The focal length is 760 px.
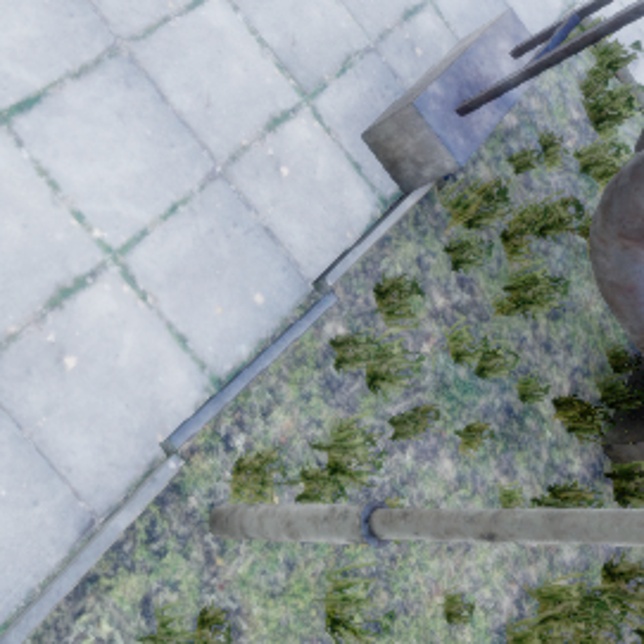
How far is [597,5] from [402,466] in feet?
11.5

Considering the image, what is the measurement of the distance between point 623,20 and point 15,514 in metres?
4.24

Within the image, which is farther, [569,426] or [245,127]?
[569,426]

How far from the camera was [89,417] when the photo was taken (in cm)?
400

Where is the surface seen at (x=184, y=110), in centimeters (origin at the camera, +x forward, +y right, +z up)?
(473, -91, 139)

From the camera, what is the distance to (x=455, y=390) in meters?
5.66

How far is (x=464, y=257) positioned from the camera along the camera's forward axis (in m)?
5.83

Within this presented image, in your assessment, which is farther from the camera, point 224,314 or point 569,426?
point 569,426

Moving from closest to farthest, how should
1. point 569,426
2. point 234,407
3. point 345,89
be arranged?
point 234,407 < point 345,89 < point 569,426

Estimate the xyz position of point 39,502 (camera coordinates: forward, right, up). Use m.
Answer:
(3.76, -1.39, -0.85)

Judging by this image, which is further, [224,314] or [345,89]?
[345,89]

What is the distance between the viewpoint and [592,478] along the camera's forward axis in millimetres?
6355

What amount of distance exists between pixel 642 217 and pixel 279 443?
2.65m

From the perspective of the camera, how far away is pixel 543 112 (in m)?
7.14

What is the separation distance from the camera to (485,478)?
18.6 feet

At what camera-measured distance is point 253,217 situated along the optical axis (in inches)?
192

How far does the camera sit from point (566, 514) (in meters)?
2.57

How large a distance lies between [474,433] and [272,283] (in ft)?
5.60

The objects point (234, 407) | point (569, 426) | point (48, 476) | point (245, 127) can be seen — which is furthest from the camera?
point (569, 426)

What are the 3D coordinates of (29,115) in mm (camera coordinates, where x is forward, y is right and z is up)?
(4087, -1679, 1190)

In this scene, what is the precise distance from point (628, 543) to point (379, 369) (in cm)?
277

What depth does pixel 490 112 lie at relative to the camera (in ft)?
18.5

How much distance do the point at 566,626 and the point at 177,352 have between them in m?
3.16
